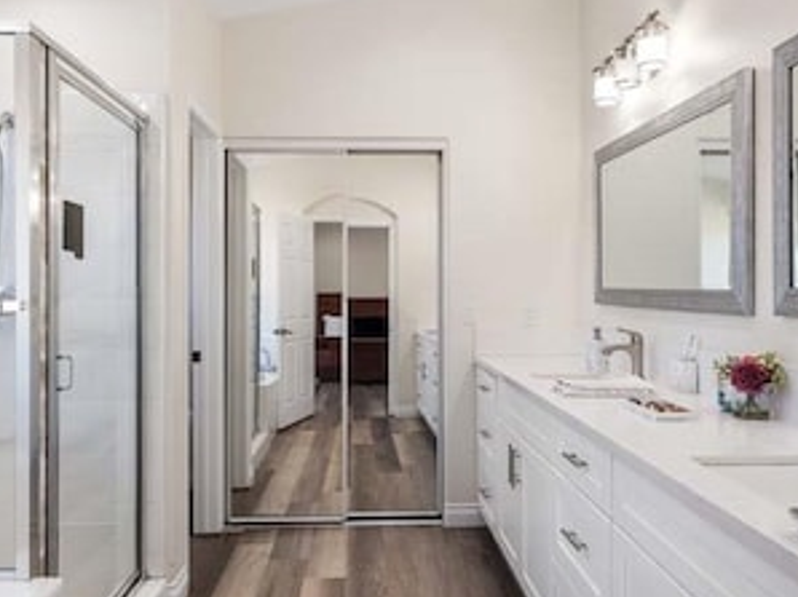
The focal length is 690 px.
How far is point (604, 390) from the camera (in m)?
2.609
